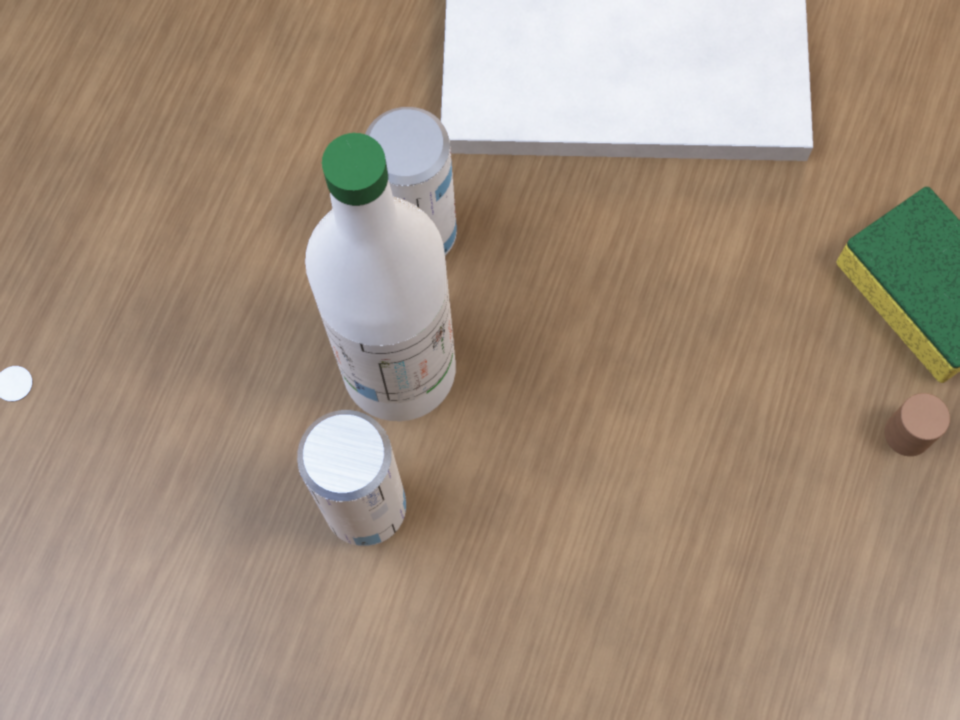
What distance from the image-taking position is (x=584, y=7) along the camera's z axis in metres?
1.002

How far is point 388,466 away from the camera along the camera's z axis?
78.2 cm

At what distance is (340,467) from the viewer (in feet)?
2.555

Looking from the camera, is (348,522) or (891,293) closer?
(348,522)

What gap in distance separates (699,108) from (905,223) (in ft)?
0.530

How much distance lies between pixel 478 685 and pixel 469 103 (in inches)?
15.63

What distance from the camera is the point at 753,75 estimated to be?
38.66 inches

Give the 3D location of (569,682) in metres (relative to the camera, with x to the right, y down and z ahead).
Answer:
(0.056, 0.201, 0.870)

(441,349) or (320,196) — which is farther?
(320,196)

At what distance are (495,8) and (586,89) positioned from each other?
9.2 centimetres

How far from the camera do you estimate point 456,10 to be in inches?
39.48

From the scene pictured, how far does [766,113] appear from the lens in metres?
0.972

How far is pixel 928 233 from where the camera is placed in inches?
36.39

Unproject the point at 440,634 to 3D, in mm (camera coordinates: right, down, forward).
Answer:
(-25, 173, 881)

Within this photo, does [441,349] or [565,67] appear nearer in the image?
[441,349]

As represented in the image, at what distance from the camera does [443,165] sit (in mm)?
843

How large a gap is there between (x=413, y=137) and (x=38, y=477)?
13.20 inches
